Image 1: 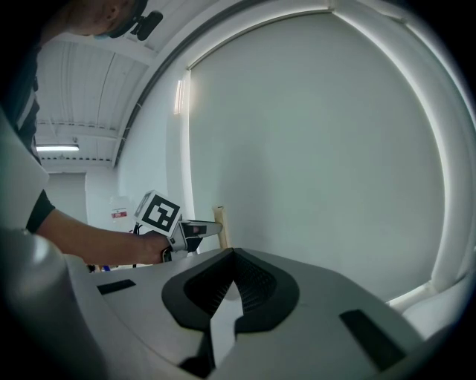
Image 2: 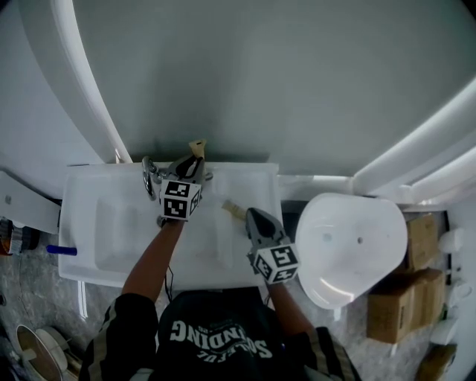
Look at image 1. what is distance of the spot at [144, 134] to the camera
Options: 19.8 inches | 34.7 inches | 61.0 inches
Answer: 34.7 inches
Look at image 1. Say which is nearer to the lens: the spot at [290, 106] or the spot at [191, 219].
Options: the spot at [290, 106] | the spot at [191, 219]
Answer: the spot at [290, 106]
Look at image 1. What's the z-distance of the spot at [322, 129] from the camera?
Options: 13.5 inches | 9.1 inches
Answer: 13.5 inches
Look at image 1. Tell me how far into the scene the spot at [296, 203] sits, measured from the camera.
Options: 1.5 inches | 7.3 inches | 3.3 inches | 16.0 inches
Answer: 16.0 inches
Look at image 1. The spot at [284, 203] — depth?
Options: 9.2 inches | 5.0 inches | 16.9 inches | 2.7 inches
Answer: 16.9 inches
